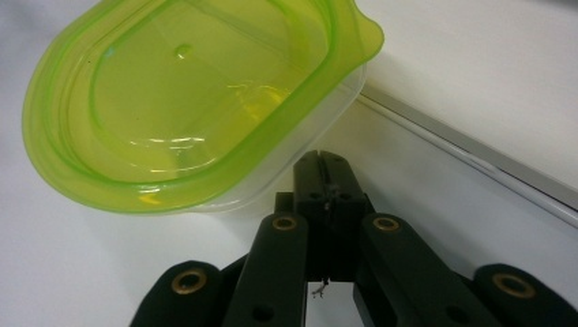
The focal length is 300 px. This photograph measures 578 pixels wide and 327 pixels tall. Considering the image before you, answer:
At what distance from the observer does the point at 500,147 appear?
0.103 m

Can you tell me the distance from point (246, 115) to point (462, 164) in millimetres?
93

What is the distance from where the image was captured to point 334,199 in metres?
0.078

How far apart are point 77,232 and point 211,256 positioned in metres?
0.075

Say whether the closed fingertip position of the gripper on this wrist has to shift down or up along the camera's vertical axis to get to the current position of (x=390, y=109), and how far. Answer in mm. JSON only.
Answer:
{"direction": "up", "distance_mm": 30}

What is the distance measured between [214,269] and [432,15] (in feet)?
0.472

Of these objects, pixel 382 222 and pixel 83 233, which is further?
pixel 83 233

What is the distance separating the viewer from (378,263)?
0.062 m

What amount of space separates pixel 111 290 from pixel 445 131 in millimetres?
151

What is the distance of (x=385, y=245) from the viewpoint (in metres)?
0.064

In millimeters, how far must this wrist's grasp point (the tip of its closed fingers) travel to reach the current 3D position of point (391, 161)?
37

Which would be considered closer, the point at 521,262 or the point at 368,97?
the point at 521,262

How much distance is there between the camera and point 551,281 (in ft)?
0.310

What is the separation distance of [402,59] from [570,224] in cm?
8.6

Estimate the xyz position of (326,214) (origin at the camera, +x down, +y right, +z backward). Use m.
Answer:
(0.014, 0.010, -0.078)

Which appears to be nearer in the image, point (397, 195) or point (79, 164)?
point (397, 195)

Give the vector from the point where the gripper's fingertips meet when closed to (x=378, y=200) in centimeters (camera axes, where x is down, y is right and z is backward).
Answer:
(0.9, 2.7, -0.6)

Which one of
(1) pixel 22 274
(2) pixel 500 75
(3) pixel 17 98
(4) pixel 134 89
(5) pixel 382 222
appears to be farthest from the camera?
(3) pixel 17 98

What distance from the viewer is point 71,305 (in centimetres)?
12.5

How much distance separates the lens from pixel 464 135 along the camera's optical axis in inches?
4.28

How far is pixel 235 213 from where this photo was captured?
0.370 feet

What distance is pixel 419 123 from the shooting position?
0.121 metres

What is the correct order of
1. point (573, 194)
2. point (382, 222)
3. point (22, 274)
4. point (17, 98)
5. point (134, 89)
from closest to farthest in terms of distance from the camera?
point (382, 222) < point (573, 194) < point (22, 274) < point (134, 89) < point (17, 98)

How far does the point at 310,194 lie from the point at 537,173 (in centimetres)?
7.8

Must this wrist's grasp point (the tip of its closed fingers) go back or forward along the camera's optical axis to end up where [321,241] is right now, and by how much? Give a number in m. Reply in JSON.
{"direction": "back", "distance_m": 0.034}

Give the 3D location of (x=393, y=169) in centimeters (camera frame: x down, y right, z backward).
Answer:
(0.3, 4.3, -12.2)

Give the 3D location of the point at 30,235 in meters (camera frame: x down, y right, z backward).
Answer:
(0.036, -0.129, -0.147)
